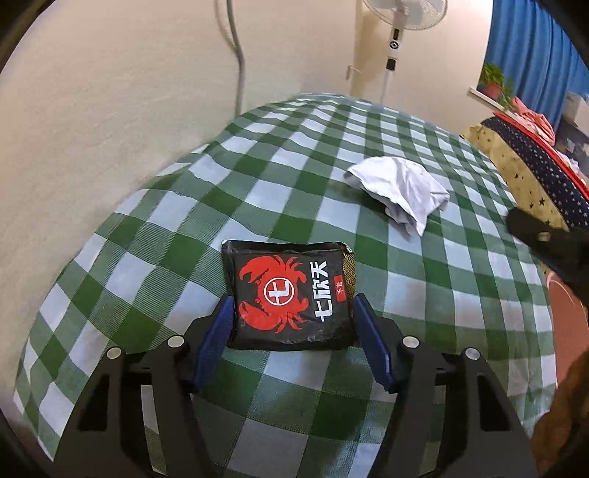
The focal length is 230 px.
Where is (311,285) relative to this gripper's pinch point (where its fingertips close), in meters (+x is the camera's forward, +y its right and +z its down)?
(-0.005, 0.010, -0.009)

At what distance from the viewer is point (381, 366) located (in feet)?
0.219

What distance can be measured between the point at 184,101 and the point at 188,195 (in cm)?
12.7

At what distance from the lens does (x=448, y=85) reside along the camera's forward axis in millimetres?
894

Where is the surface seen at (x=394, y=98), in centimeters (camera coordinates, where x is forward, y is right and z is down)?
(111.2, 62.3, -88.5)

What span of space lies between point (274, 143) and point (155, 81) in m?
0.149

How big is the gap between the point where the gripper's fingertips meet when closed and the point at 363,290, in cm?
4.5

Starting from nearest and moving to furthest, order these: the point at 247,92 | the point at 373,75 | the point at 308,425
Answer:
the point at 308,425 < the point at 247,92 < the point at 373,75

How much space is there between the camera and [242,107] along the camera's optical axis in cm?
29.3

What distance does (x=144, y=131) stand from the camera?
0.528ft

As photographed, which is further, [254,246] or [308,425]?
[254,246]

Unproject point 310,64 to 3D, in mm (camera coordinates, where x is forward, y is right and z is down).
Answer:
(457, 40, -453)

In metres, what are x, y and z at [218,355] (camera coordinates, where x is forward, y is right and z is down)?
(0.081, -0.032, 0.048)

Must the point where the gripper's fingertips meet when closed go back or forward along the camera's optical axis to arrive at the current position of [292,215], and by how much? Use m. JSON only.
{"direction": "forward", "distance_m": 0.043}

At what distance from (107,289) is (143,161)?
0.131m

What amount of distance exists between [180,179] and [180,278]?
8.7cm

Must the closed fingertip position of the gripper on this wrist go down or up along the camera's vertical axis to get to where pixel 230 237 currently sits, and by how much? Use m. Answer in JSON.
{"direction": "up", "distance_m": 0.036}

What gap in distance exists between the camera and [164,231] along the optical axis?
137 millimetres

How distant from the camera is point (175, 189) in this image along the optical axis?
0.513ft

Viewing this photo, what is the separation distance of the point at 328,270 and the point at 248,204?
8.4 centimetres

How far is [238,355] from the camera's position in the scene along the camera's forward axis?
103 mm

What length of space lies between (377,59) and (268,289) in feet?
4.894

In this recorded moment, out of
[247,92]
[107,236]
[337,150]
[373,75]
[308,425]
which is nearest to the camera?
[308,425]

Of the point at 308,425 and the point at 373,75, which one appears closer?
the point at 308,425

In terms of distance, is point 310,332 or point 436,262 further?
point 436,262

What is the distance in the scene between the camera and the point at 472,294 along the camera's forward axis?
139mm

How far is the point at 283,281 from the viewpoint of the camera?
4.95 inches
